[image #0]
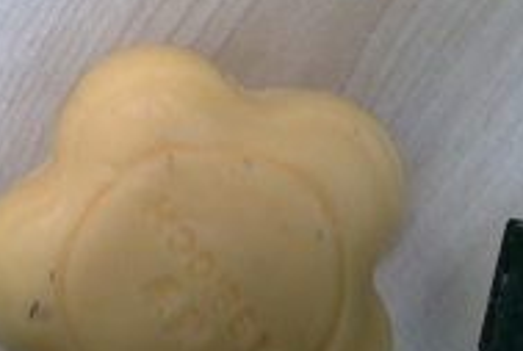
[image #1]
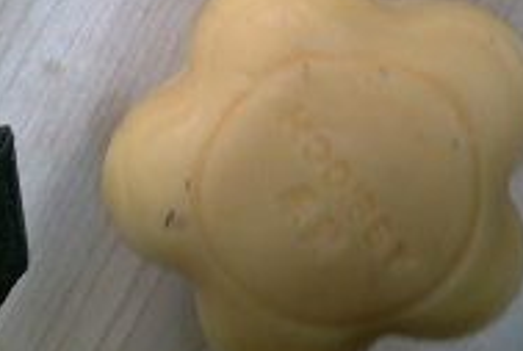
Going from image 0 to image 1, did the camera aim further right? no
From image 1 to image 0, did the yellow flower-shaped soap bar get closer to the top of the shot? no
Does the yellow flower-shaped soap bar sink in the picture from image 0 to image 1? no
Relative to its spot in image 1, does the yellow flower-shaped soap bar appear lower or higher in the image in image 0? lower
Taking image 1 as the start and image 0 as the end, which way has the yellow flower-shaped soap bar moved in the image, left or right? left
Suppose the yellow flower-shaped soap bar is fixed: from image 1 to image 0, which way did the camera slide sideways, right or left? right
